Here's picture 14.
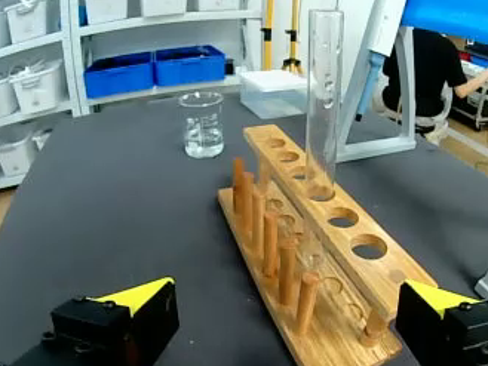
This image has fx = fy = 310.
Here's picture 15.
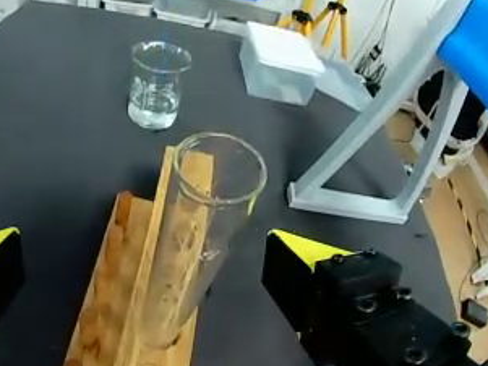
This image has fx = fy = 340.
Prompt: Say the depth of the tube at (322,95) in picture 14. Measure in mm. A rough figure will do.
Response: That's 172 millimeters.

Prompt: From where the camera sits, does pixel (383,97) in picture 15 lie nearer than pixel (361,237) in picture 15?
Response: yes

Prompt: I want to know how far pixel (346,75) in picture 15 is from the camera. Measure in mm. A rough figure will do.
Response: Around 584 millimeters.

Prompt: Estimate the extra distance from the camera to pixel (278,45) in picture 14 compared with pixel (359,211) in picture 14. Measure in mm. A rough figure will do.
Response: 2092 millimeters farther.

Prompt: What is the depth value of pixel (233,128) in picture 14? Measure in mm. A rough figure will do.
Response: About 555 millimeters.

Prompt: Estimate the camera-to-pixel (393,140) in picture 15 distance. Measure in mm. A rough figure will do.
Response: Around 2148 millimeters.

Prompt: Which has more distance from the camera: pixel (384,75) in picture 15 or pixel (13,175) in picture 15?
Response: Looks like pixel (384,75) in picture 15.

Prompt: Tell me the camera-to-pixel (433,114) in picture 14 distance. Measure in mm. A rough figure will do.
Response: Its depth is about 1541 millimeters.

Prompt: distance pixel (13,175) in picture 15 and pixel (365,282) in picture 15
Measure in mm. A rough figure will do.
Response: It comes to 309 millimeters.

